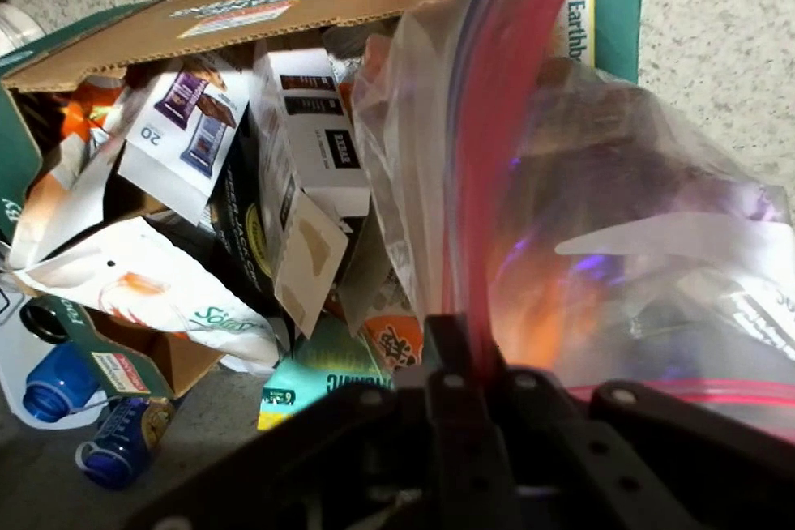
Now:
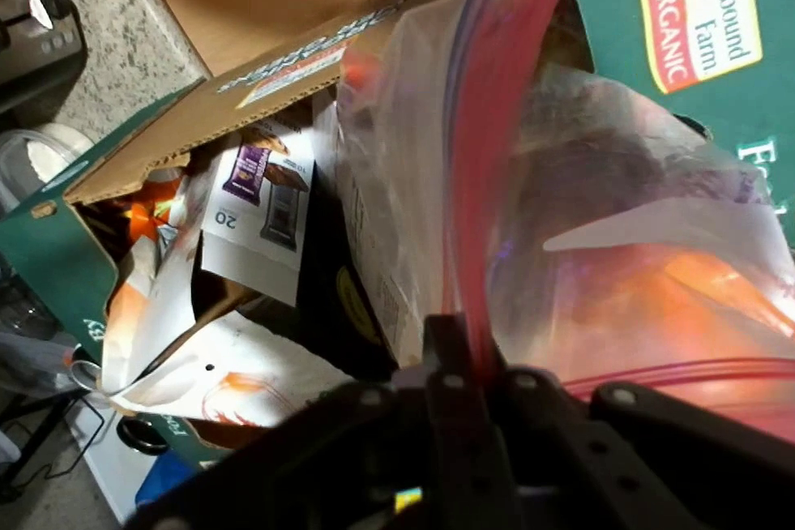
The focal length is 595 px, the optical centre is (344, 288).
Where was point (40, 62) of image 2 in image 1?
out of view
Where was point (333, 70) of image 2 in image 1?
[271, 25]
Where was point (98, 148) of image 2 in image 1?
[45, 41]
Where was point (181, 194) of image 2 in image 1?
[120, 103]
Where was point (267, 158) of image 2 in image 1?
[203, 89]
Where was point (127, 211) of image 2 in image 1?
[64, 108]
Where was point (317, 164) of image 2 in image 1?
[249, 106]
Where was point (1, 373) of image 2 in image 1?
out of view
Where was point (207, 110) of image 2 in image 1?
[156, 31]
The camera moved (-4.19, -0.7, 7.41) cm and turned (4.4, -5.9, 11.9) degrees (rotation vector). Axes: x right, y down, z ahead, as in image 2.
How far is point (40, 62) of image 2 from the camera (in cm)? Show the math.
Same point in image 1: out of view, so can't triangulate
Depth by eye ~ 63.0 cm
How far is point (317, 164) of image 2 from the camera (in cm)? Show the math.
Same point in image 1: (249, 106)
Lens distortion: small
With the camera's turn undone = (249, 106) rotated by (-4.4, 5.9, -11.9) degrees = (282, 173)
Shift in x = 282 - 317 = -35 px
Pixels from centre = 282 - 344 = -62 px
Depth = (focal length * move right - pixels from centre * move ahead) / shift = (595 * (-4.19) - (-62) * 7.41) / (-35) = (-2493.05 - (-459.42)) / (-35) = -2033.63 / (-35) = 58.1 cm
